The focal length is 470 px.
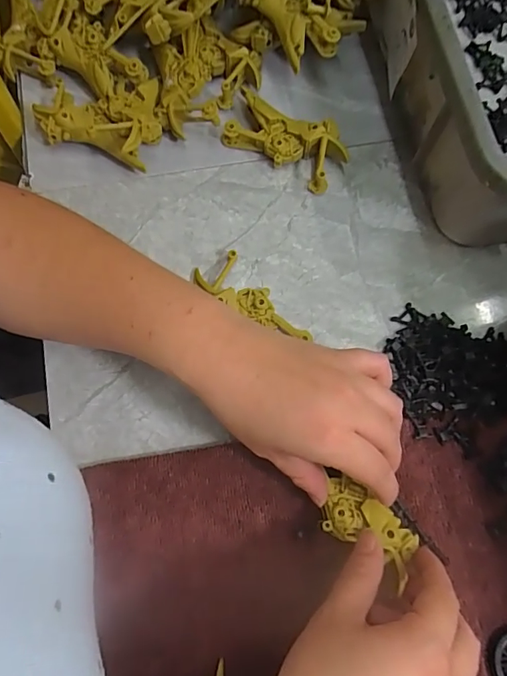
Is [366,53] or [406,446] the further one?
[366,53]

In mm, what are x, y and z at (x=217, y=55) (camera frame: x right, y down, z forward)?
(-31, -241, 401)

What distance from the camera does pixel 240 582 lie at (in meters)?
0.29

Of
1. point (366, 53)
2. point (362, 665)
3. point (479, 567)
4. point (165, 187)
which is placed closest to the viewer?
point (362, 665)

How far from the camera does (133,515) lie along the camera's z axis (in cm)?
29.6

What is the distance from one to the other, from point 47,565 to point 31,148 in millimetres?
325

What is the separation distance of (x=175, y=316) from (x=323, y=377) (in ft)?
0.28

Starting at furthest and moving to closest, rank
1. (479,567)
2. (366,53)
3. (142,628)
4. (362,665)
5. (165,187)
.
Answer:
(366,53)
(165,187)
(479,567)
(142,628)
(362,665)

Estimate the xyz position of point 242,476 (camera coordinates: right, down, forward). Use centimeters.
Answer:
(-0.8, 9.1, 31.0)

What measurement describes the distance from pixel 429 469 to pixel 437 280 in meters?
0.14

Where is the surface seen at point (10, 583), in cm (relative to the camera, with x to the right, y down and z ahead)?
(-10.6, 10.7, 20.0)

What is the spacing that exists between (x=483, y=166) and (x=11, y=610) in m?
0.34

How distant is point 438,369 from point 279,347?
13.7 centimetres

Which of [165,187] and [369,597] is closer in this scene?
[369,597]

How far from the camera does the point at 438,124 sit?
34.6 cm

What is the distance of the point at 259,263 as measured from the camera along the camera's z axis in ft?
1.20

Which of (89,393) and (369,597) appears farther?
(89,393)

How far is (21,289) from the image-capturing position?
275mm

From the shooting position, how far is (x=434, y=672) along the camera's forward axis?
208mm

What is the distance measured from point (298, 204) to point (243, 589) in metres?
0.28

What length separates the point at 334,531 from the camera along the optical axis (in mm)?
290

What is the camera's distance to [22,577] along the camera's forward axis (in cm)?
20.5

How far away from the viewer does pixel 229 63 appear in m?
0.40
